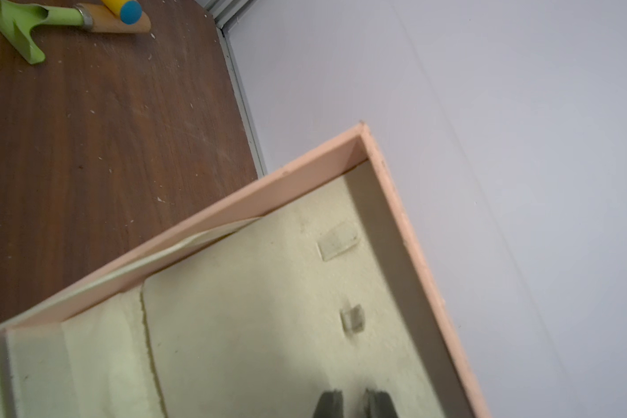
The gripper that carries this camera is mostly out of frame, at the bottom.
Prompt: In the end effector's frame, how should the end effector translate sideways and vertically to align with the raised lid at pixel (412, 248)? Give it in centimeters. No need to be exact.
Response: Right 2 centimeters, then up 4 centimeters

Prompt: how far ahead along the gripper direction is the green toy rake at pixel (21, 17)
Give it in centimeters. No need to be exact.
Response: 24 centimeters

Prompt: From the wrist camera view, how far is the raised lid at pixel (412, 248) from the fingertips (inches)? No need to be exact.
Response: 2 inches

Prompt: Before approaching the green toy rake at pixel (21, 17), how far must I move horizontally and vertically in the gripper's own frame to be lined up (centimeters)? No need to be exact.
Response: Left 28 centimeters, then up 12 centimeters

